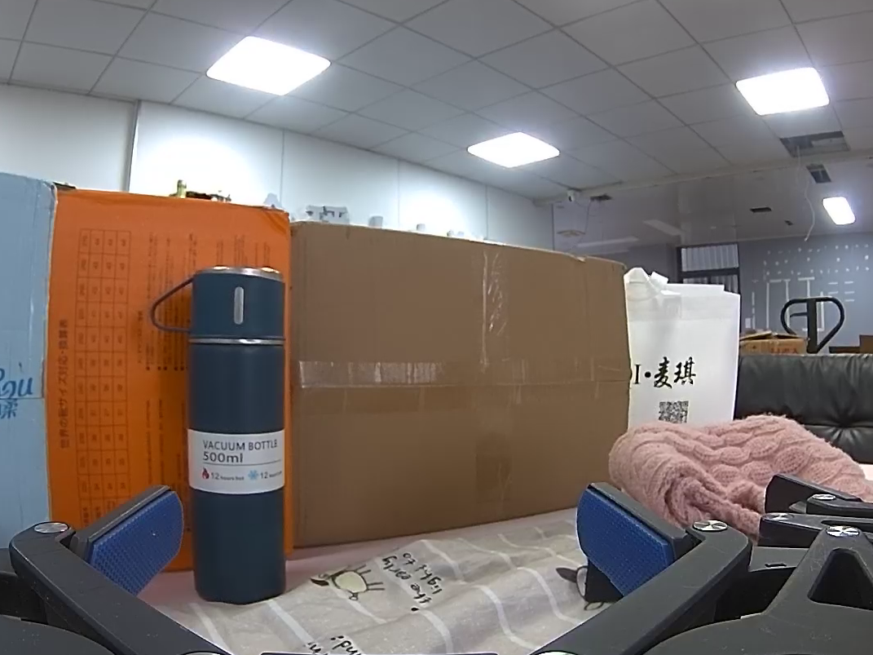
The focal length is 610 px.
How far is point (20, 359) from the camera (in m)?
0.318
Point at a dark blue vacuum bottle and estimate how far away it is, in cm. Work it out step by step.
Location: (237, 319)
Opposite edges: (188, 434), (284, 434)
Size in the image = 284 - 188 = 96 px
Actual size ≈ 6.2 cm
Distance = focal length × actual size / size in the image = 610 × 6.2 / 96 = 39.4 cm
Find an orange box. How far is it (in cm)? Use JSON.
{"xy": [115, 373], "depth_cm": 40.5}
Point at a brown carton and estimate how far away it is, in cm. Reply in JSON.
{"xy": [459, 378], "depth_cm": 55.9}
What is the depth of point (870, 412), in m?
1.264
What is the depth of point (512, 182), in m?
5.592
